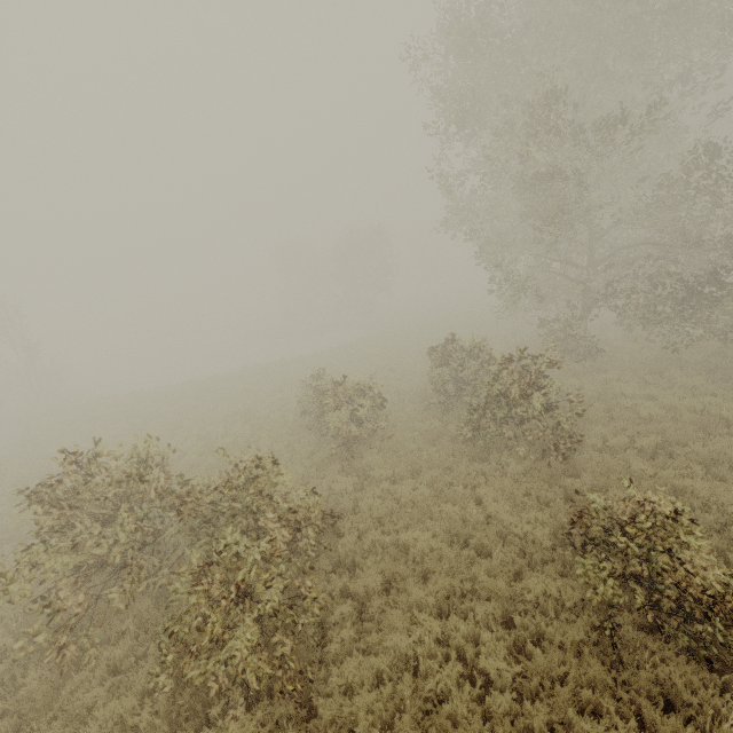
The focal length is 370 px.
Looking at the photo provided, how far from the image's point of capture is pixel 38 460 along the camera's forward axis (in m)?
15.9

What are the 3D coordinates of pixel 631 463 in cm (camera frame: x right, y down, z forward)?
(630, 230, 870)

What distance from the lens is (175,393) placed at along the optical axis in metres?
24.8

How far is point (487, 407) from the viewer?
10500 mm

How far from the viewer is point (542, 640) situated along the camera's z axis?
539 centimetres

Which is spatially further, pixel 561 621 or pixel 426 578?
pixel 426 578

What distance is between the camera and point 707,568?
4.67 metres

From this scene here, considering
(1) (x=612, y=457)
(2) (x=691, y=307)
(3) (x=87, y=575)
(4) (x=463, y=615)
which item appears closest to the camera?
(4) (x=463, y=615)

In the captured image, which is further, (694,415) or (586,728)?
(694,415)

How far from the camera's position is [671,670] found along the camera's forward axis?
4.43 meters

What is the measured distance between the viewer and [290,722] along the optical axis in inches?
191

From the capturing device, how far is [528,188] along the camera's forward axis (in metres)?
14.4

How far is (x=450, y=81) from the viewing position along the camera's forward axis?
15.4 meters

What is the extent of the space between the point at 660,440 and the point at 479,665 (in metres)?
7.64

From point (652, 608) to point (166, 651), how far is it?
270 inches

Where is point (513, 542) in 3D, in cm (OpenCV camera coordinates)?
(296, 354, 737)

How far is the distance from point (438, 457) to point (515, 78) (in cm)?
1759

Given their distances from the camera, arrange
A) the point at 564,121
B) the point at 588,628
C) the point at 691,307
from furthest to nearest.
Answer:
1. the point at 691,307
2. the point at 564,121
3. the point at 588,628

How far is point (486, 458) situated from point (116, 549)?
29.3 ft

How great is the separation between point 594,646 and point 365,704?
128 inches

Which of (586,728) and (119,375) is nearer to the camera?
(586,728)

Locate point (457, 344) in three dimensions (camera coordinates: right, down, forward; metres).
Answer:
(3.40, -0.84, 13.70)

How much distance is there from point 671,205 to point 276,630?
18775mm
